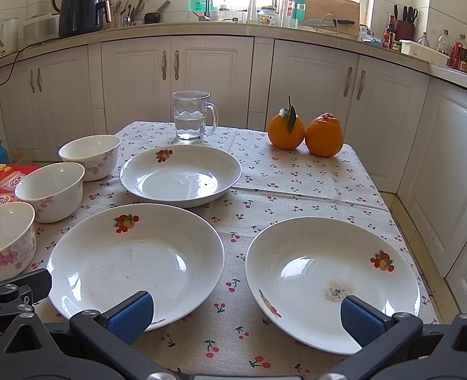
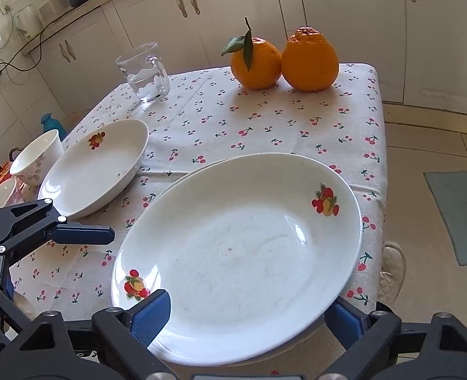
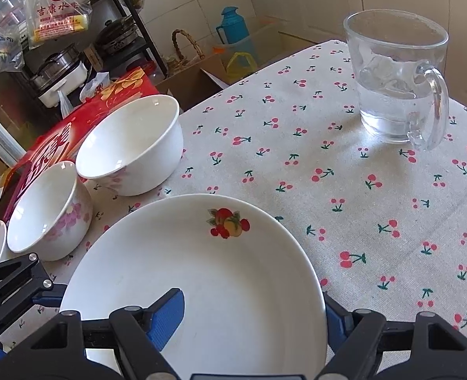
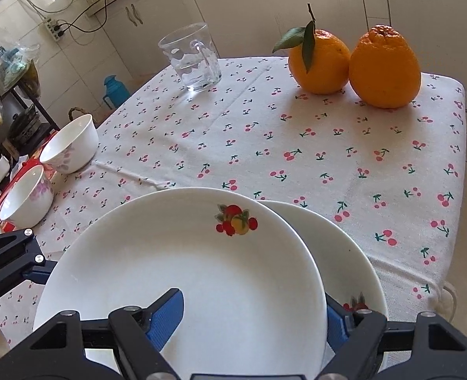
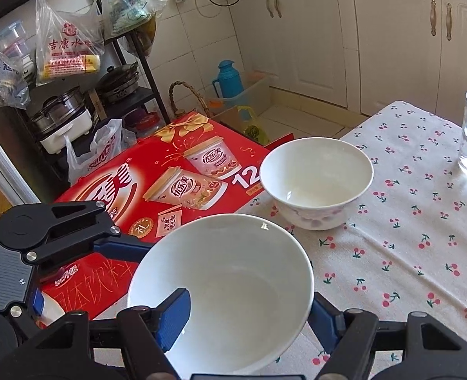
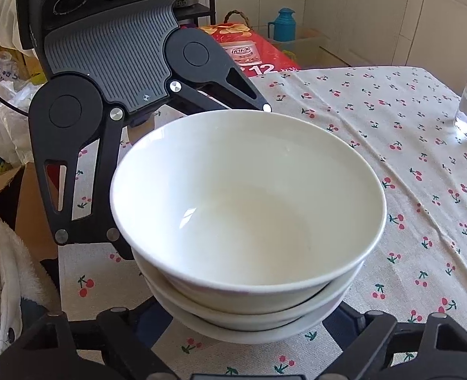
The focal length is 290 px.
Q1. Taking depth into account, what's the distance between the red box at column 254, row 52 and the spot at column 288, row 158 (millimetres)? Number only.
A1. 426

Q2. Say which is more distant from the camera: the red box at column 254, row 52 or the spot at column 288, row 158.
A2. red box at column 254, row 52

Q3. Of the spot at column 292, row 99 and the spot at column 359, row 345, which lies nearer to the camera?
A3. spot at column 359, row 345

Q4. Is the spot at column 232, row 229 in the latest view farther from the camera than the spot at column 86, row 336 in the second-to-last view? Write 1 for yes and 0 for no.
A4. 1

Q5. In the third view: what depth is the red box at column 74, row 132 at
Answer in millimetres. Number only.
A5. 517

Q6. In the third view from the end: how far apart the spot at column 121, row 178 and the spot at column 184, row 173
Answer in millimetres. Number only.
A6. 104

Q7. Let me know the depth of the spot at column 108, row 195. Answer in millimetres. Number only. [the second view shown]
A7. 307

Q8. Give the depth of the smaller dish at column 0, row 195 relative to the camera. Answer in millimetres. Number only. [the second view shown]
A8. 390

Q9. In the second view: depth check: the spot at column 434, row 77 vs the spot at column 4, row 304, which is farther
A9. spot at column 434, row 77

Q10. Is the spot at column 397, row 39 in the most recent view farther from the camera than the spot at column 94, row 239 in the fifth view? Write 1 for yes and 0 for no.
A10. 1

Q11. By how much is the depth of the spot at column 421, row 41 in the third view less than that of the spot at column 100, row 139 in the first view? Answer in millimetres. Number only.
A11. 329

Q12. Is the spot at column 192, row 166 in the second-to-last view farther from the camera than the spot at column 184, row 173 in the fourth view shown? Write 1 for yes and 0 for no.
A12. 1

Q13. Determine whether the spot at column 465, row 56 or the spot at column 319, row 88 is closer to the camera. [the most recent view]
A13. spot at column 319, row 88

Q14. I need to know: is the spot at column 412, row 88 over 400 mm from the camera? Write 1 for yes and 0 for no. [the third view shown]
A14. 0

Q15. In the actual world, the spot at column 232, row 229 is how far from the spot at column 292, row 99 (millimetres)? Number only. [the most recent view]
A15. 237

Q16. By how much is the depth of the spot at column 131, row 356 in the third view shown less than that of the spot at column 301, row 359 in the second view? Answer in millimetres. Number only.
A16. 103

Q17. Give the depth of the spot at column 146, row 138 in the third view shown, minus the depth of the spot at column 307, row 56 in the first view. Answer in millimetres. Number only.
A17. -882

